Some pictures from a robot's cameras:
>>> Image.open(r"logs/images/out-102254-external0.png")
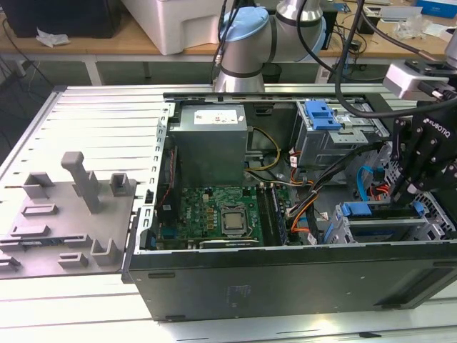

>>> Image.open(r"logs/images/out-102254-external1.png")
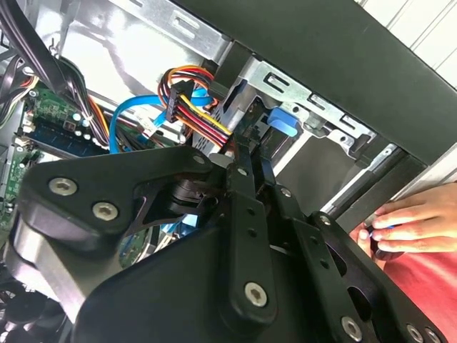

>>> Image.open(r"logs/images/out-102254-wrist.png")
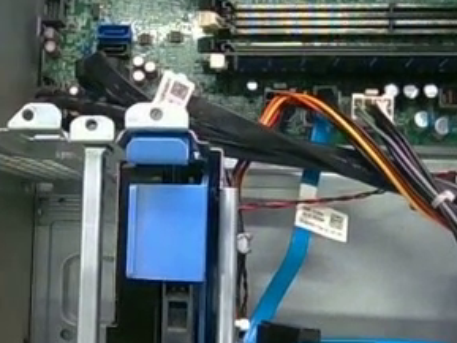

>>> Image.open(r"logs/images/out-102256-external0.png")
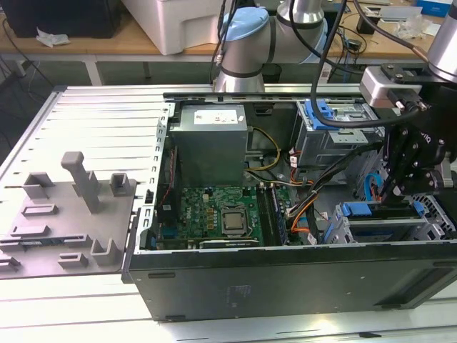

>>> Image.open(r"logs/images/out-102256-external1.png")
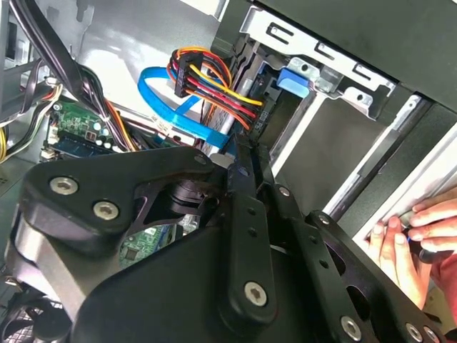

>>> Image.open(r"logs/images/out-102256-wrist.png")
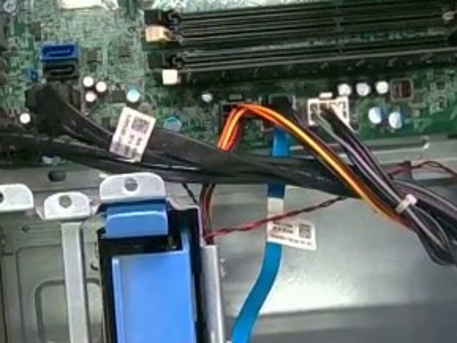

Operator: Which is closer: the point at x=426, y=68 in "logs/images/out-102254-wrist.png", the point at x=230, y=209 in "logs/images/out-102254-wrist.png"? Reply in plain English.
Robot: Comparing the point at x=426, y=68 in "logs/images/out-102254-wrist.png" with the point at x=230, y=209 in "logs/images/out-102254-wrist.png", the nearer to the camera is the point at x=230, y=209 in "logs/images/out-102254-wrist.png".
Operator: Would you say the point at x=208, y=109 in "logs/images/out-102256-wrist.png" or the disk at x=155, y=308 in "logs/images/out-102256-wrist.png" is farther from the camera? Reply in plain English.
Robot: Ranking the point at x=208, y=109 in "logs/images/out-102256-wrist.png" and the disk at x=155, y=308 in "logs/images/out-102256-wrist.png" by depth, the farther comes out as the point at x=208, y=109 in "logs/images/out-102256-wrist.png".
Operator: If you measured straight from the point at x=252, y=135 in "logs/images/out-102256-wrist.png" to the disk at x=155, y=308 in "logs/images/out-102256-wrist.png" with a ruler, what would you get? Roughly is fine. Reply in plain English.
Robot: The distance separating the point at x=252, y=135 in "logs/images/out-102256-wrist.png" and the disk at x=155, y=308 in "logs/images/out-102256-wrist.png" is roughly 15 cm.
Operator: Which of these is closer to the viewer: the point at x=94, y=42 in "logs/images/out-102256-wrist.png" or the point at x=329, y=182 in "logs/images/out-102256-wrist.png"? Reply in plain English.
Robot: Of the point at x=94, y=42 in "logs/images/out-102256-wrist.png" and the point at x=329, y=182 in "logs/images/out-102256-wrist.png", the shallower in depth is the point at x=329, y=182 in "logs/images/out-102256-wrist.png".
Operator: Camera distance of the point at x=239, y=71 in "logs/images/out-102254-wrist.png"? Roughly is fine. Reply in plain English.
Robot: By my estimate, the point at x=239, y=71 in "logs/images/out-102254-wrist.png" is 31 cm from the camera.
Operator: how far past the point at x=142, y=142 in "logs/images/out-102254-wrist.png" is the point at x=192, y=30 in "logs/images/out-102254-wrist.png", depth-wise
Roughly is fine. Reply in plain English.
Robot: Compared with the point at x=142, y=142 in "logs/images/out-102254-wrist.png", the point at x=192, y=30 in "logs/images/out-102254-wrist.png" is farther from the lens by 15 cm.
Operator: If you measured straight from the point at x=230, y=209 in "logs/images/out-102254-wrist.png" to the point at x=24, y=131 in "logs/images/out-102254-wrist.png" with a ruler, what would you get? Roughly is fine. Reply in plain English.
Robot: The 3D distance between the point at x=230, y=209 in "logs/images/out-102254-wrist.png" and the point at x=24, y=131 in "logs/images/out-102254-wrist.png" comes to 6 cm.
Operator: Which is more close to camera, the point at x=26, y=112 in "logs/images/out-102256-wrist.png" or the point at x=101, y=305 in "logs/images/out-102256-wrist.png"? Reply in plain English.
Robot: Of the point at x=26, y=112 in "logs/images/out-102256-wrist.png" and the point at x=101, y=305 in "logs/images/out-102256-wrist.png", the one in front from the camera's view is the point at x=101, y=305 in "logs/images/out-102256-wrist.png".
